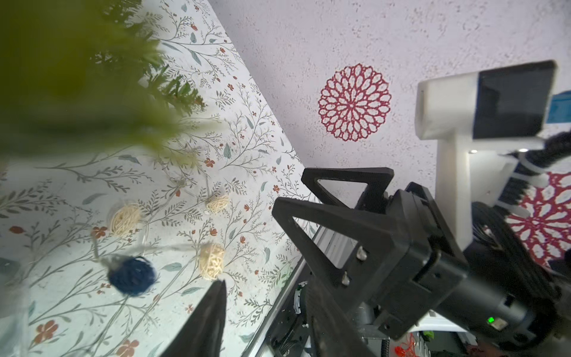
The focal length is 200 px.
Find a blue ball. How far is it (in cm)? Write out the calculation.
Pixel: (133, 278)
Endpoints: (122, 262), (144, 292)
Size in the image = √((144 − 122)² + (292 − 262)²) = 37 px
Physical size ≈ 4.2 cm
Depth = focal length × physical size ÷ size in the image = 200 × 4.2 ÷ 37 = 22.7 cm
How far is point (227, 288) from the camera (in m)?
0.30
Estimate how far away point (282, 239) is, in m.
0.40
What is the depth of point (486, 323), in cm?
10.1
